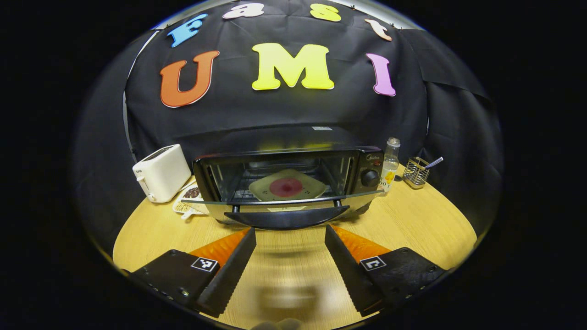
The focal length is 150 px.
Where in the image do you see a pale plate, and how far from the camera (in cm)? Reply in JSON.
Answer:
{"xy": [311, 185], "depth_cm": 32.5}

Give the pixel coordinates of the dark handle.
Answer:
(286, 218)

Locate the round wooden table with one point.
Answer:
(413, 219)

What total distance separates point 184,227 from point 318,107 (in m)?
0.634

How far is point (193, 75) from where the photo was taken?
378mm

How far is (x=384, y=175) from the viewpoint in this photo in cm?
32.5

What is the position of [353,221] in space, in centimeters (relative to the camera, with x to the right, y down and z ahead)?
(14.1, 13.7, 29.0)

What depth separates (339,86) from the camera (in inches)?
19.69

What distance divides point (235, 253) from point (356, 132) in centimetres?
64.6

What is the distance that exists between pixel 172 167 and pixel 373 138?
2.728 feet

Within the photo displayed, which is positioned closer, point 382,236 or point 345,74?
point 382,236

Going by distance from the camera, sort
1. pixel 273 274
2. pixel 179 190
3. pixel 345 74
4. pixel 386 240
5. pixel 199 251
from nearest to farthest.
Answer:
pixel 199 251 < pixel 273 274 < pixel 386 240 < pixel 179 190 < pixel 345 74

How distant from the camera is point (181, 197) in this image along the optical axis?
13.39 inches

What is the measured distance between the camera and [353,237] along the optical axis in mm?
110

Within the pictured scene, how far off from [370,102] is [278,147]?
1.895ft

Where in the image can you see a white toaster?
(161,172)

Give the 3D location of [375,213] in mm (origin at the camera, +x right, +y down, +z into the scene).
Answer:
(206, 127, 302)

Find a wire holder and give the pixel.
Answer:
(416,172)

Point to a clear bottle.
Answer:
(390,165)

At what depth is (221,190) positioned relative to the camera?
251 mm

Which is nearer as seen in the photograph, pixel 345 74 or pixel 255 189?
pixel 255 189

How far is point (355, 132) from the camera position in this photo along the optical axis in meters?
0.585

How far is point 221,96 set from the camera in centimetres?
44.9
